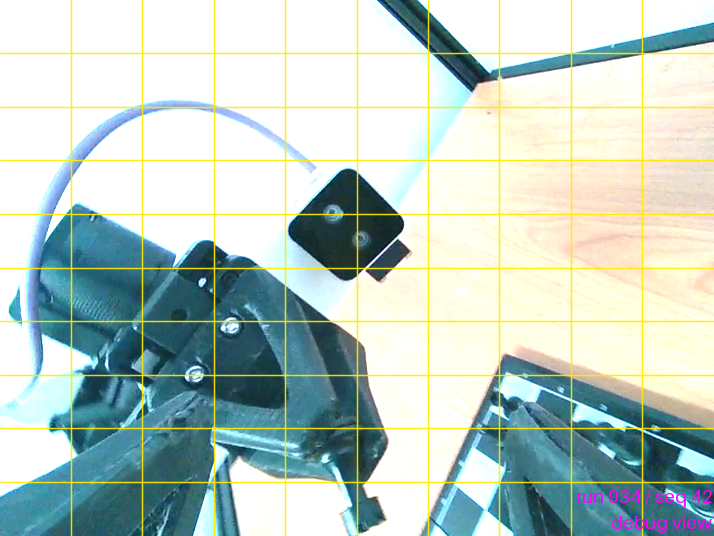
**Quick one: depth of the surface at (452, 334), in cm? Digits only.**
44.1

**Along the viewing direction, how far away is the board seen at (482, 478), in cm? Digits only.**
31.9

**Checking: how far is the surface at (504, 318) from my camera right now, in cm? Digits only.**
39.7

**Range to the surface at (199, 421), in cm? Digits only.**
8.8

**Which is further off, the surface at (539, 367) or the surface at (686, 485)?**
surface at (539, 367)

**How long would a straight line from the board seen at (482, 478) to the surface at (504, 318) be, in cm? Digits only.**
14.0

